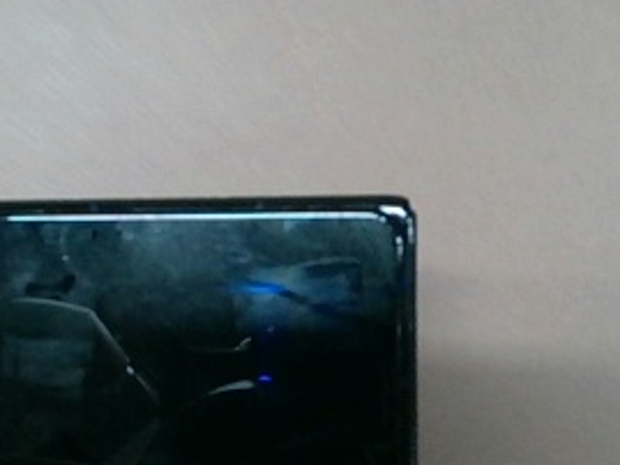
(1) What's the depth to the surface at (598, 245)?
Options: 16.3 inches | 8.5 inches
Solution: 8.5 inches
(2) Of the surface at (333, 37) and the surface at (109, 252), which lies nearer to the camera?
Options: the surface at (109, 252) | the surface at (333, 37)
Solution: the surface at (109, 252)
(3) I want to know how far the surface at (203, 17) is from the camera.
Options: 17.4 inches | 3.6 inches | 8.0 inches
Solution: 8.0 inches
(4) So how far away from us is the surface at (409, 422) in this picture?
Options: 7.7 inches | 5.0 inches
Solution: 5.0 inches
